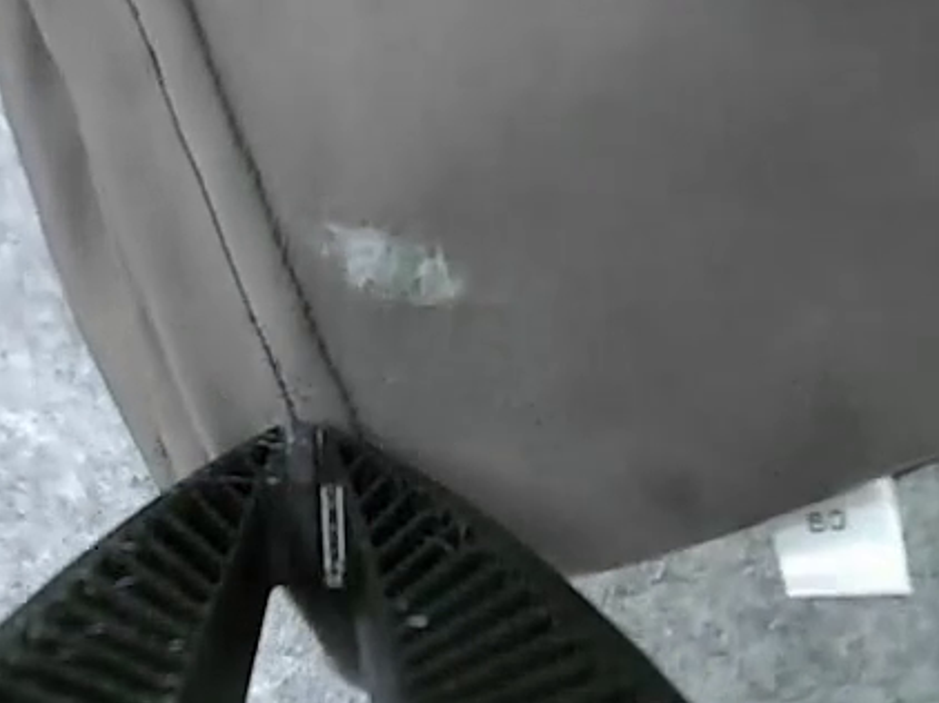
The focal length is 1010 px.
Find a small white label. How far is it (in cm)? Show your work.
Position in the image: (837, 535)
Edge pixels: (775, 556), (902, 534)
Apparent size = sqrt((902 - 775)**2 + (556 - 534)**2) = 129 px
Physical size ~ 1.8 cm
Depth = focal length * physical size / apparent size = 1010 * 1.8 / 129 = 14.1 cm
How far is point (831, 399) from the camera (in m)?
0.134
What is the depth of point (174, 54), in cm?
12.4
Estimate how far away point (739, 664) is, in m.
0.151
